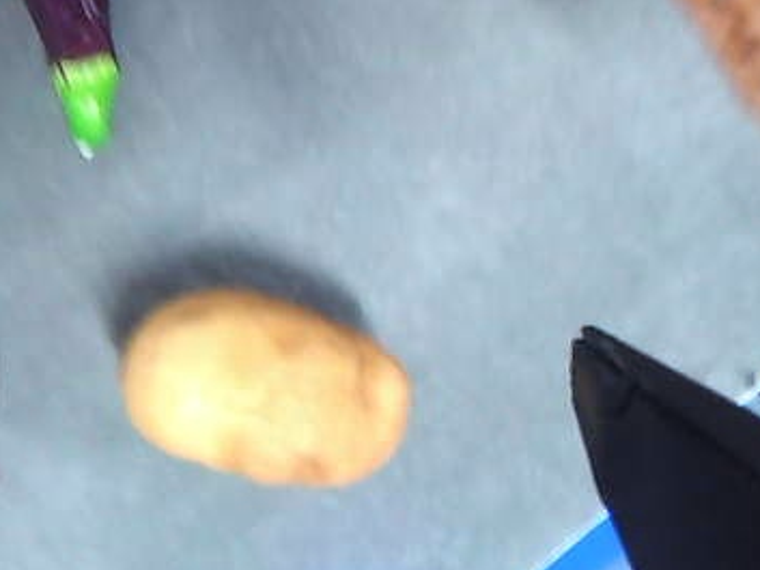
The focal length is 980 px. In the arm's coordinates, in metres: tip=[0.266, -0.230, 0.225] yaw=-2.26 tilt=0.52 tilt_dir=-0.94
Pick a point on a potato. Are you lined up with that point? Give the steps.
Potato: at (242, 381)
Spot straight below the gripper: (212, 335)
Offset right in the image: about 0.009 m
Offset up in the image: about -0.014 m
Image right, in the arm's axes = (cos(yaw), sin(yaw)) = (cos(-2.26), sin(-2.26)) = (-0.636, -0.772)
Image up, in the arm's axes = (-sin(yaw), cos(yaw)) = (0.772, -0.636)
Move = offset right * image right + offset up * image up = 0.009 * (-0.636, -0.772) + (-0.014) * (0.772, -0.636) = (-0.017, 0.002) m
Goal = tip + move = (0.266, -0.230) + (-0.017, 0.002) = (0.249, -0.228) m
Length of the move = sqrt((-0.017)^2 + 0.002^2) = 0.017 m
Lined up (within 0.02 m)? 0.017 < 0.02, so yes
